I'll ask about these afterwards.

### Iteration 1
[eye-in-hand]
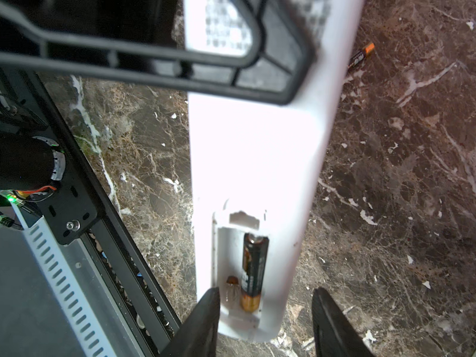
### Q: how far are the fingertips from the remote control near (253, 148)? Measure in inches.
2.7 inches


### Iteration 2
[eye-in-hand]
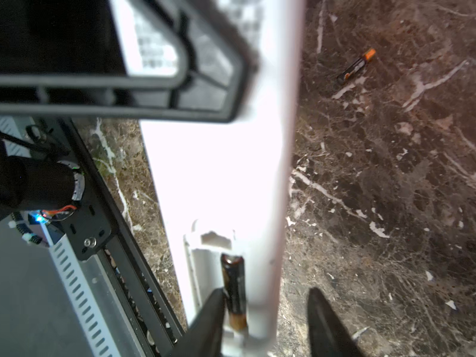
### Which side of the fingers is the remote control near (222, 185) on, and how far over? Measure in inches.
left 0.5 inches

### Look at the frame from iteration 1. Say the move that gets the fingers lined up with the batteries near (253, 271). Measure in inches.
left 0.2 inches, up 0.7 inches

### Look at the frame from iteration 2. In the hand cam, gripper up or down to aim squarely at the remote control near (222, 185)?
up

